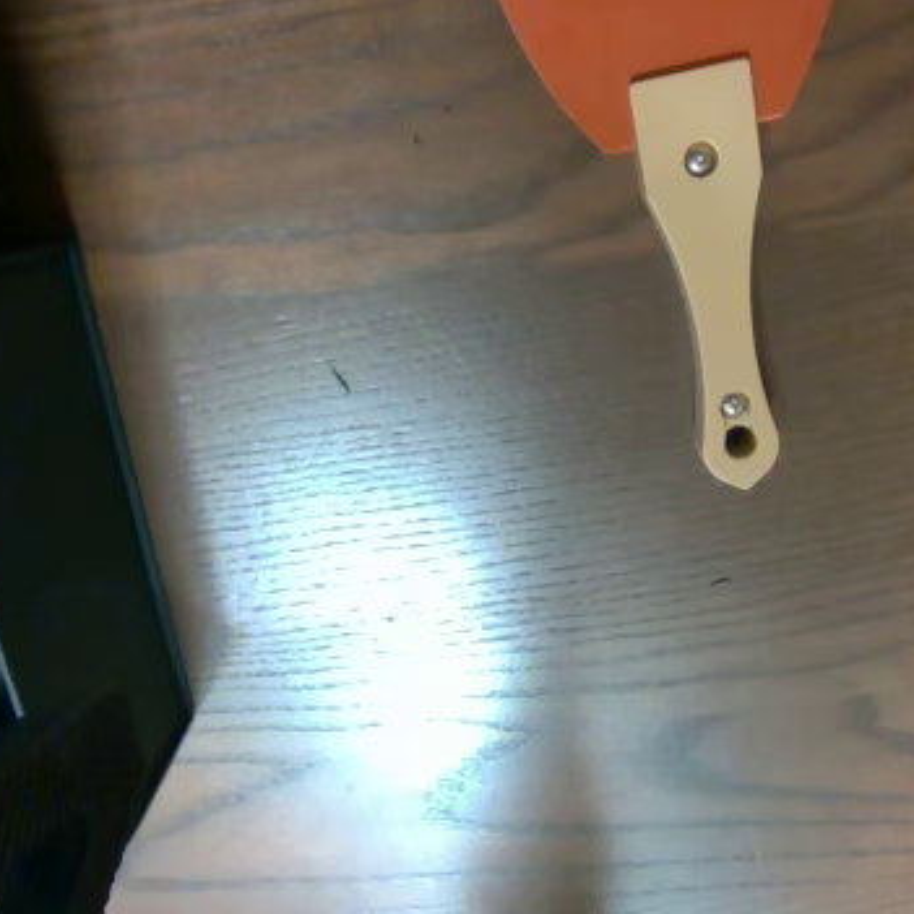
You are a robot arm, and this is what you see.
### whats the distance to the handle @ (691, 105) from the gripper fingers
About 192 millimeters from the handle.

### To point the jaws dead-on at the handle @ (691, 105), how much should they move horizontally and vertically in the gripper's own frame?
Move the gripper 41 millimeters right and 59 millimeters up.

